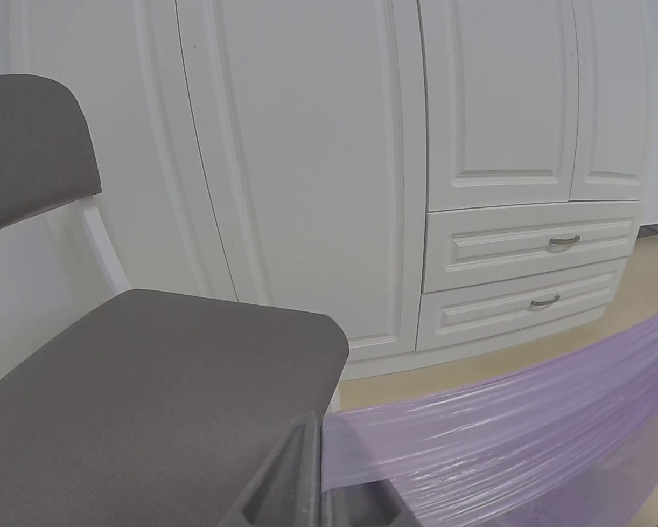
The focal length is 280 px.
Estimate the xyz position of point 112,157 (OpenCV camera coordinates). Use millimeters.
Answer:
(-394, -201, 411)

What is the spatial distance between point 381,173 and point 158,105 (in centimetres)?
40.8

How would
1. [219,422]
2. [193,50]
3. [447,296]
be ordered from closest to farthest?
[219,422] < [193,50] < [447,296]

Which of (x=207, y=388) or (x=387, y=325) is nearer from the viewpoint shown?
(x=207, y=388)

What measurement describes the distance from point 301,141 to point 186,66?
0.773ft

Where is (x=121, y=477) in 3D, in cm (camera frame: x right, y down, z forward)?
(-13.2, 13.6, 12.1)

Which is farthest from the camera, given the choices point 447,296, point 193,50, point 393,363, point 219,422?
point 393,363

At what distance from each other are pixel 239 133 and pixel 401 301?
47.2 cm

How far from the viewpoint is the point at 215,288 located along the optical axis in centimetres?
55.1

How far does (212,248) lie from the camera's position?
0.513m

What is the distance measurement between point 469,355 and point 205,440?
30.59 inches

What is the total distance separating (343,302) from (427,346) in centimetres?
27.9

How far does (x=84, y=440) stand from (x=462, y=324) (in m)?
0.749

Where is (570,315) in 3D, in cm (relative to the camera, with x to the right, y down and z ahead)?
(78.5, 15.9, 72.7)

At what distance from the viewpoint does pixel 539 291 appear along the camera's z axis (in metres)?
0.657

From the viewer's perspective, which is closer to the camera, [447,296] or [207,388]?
[207,388]

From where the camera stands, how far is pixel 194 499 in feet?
0.373

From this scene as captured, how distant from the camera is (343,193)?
1.632 feet

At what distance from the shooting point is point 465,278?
0.603m

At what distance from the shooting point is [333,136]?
452 millimetres

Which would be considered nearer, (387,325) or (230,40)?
(230,40)

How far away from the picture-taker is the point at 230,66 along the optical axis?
0.381 meters

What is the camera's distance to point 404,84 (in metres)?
0.423
